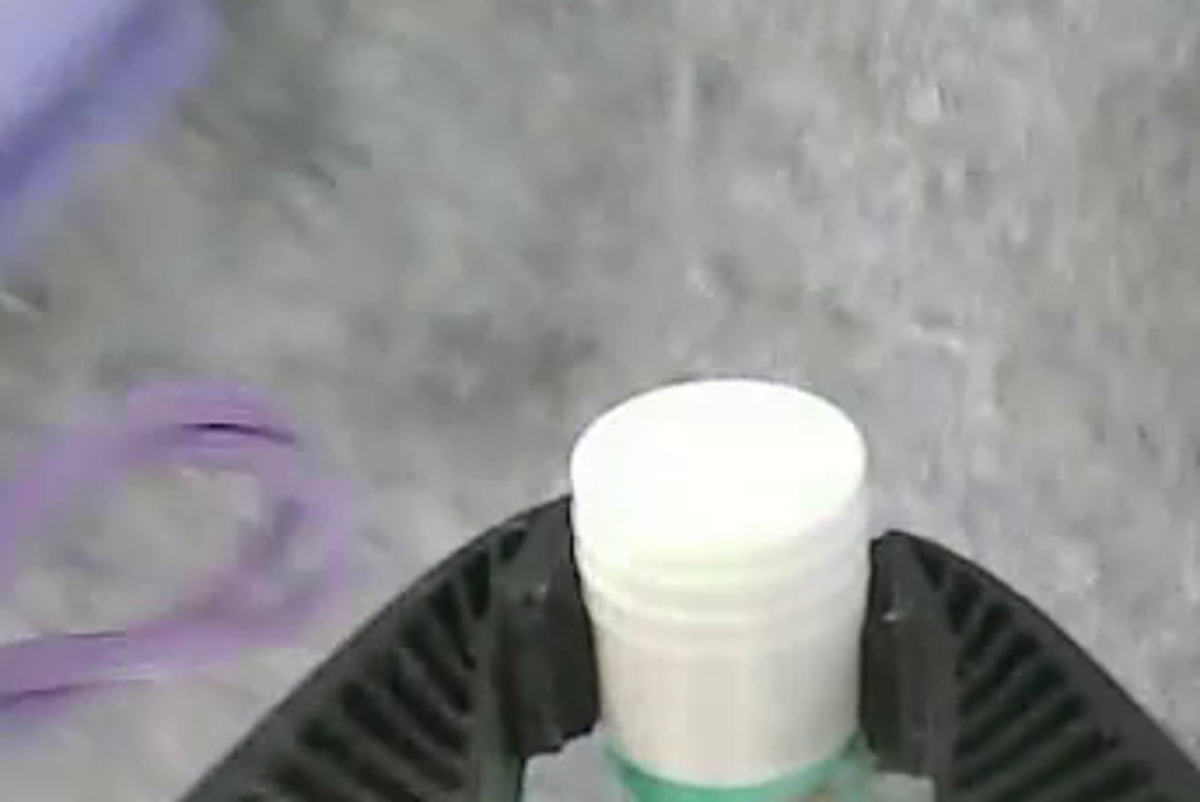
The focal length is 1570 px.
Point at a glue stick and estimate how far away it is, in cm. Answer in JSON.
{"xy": [715, 488], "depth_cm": 11.7}
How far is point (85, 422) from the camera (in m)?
0.254
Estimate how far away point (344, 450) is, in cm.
25.8
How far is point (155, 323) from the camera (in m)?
0.253
